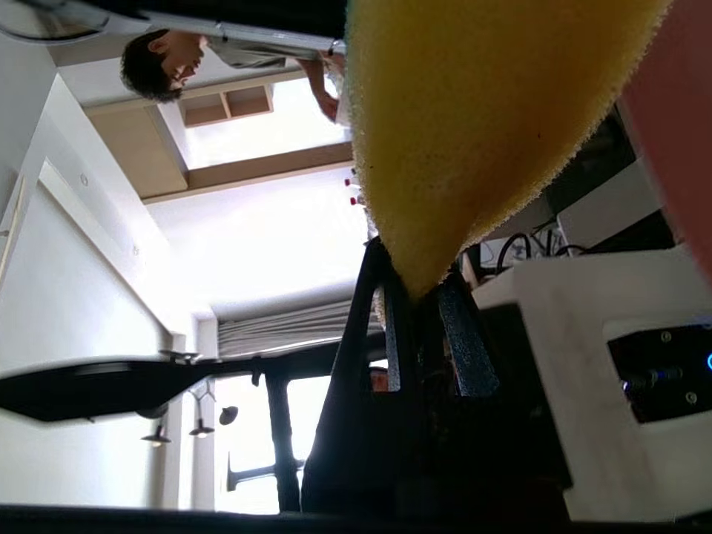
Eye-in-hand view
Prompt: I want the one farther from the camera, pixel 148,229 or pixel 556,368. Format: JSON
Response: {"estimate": "pixel 148,229"}

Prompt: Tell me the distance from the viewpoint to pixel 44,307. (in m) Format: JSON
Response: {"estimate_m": 2.72}

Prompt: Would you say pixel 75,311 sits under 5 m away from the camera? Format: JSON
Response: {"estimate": true}

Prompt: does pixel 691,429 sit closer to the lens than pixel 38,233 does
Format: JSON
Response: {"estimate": true}

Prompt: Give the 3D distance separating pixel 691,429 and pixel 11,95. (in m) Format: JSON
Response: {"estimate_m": 2.97}

